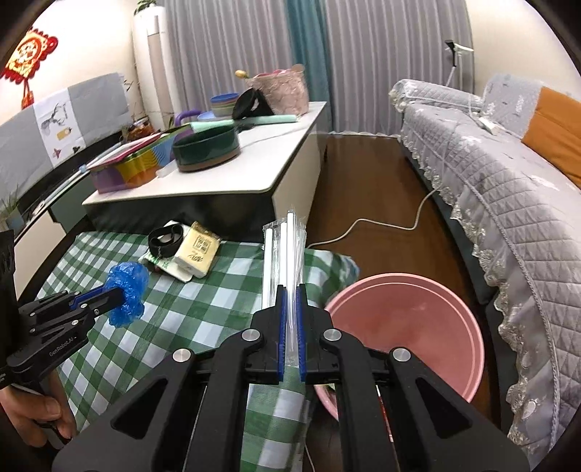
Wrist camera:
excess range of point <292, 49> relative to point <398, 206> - 52.3 centimeters
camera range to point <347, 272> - 39.1 centimeters
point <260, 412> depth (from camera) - 16.7 centimeters
